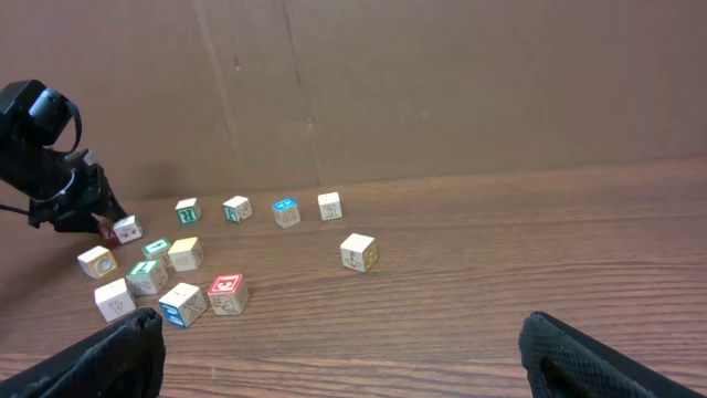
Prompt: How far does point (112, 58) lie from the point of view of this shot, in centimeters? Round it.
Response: Approximately 61 cm

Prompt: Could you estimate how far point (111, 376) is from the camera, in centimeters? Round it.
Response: Approximately 7 cm

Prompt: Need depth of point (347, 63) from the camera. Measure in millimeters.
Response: Approximately 553 mm

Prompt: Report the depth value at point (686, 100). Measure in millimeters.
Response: Approximately 513 mm

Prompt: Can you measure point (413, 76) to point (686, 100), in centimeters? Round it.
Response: Approximately 39 cm

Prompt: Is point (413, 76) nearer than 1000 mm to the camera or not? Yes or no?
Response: Yes

